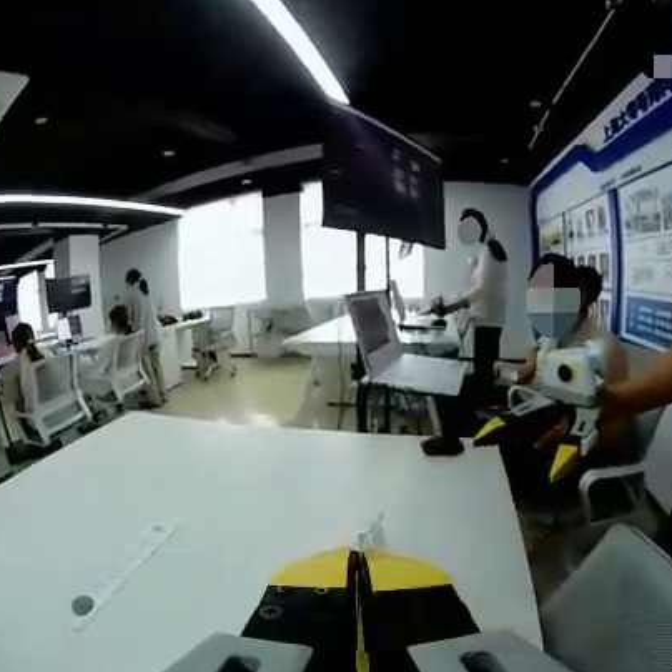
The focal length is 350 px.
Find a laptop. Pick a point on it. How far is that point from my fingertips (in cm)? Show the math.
Where the fingertips would meet: at (351, 520), depth ≈ 12.4 cm
Laptop: at (393, 368), depth ≈ 107.6 cm
Forward = object depth - fingertip depth = 107.6 - 12.4 = 95.2 cm
Right of the fingertips ≈ 11.1 cm
Down from the fingertips ≈ -10.0 cm
Total distance = sqrt(forward^2 + right^2 + down^2) = sqrt(95.2^2 + 11.1^2 + (-10.0)^2) = 96.4 cm
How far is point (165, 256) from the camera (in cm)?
525.8
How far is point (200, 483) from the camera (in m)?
0.670
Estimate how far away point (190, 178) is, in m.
3.908
